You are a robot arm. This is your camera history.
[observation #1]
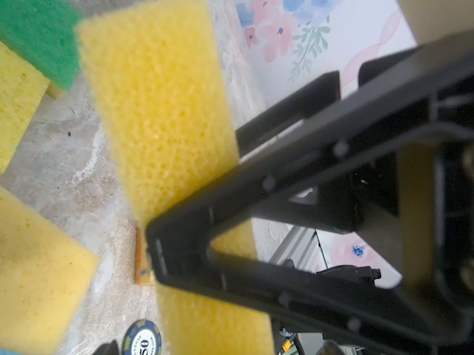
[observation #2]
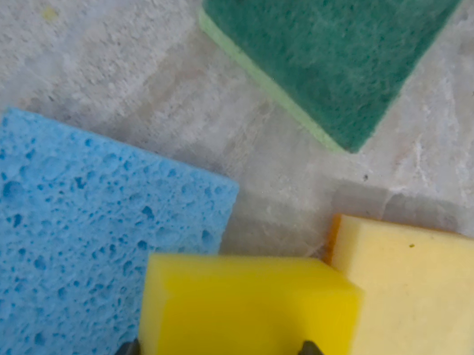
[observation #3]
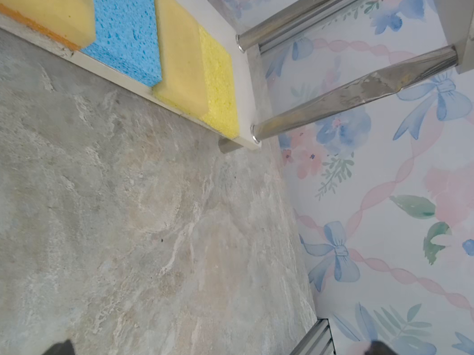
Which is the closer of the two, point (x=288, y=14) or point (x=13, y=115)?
Point (x=13, y=115).
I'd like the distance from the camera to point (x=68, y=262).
Roughly 248 mm.
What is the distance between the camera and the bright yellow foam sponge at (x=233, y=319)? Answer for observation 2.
Roughly 82 mm.
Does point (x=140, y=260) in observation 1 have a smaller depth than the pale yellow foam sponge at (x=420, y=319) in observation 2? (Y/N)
N.
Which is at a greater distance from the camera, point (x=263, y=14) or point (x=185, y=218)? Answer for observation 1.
Point (x=263, y=14).
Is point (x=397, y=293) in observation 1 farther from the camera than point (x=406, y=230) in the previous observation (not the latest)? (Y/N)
N.
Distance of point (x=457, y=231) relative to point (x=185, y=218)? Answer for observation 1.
Roughly 58 mm.
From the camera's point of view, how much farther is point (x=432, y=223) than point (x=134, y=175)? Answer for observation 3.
Roughly 344 mm.
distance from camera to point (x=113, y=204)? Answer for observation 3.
Roughly 303 mm.
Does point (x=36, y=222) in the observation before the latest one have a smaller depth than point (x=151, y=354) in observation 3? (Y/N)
Y.
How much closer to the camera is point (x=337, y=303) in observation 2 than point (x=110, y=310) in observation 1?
128 mm.
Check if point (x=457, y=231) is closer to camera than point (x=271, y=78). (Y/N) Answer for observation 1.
Y.
